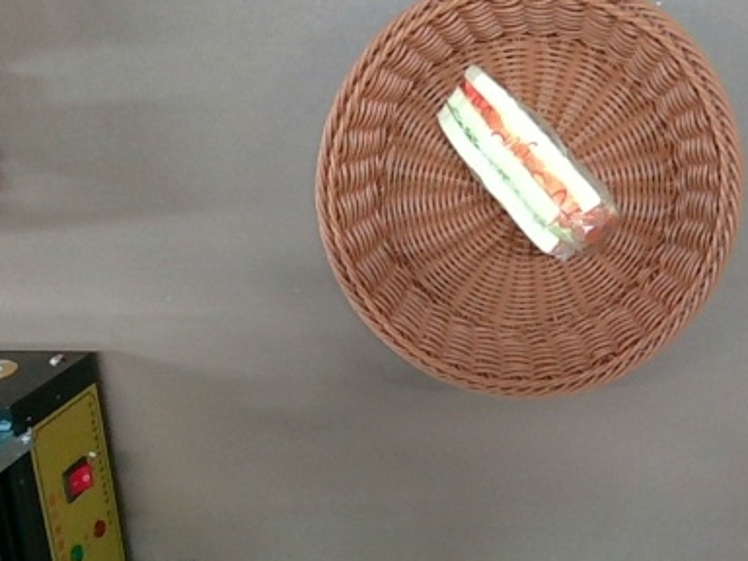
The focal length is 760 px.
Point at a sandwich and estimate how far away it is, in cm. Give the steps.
Location: (526, 164)
Endpoints: (489, 192), (552, 134)
Span in the image = √((552 − 489)² + (192 − 134)²) = 86 px
True span ≈ 5.3 cm
Depth = focal length × true span / span in the image = 760 × 5.3 / 86 = 46.8 cm
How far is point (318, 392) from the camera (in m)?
0.629
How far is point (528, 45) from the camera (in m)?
0.530
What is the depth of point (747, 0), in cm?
53.4
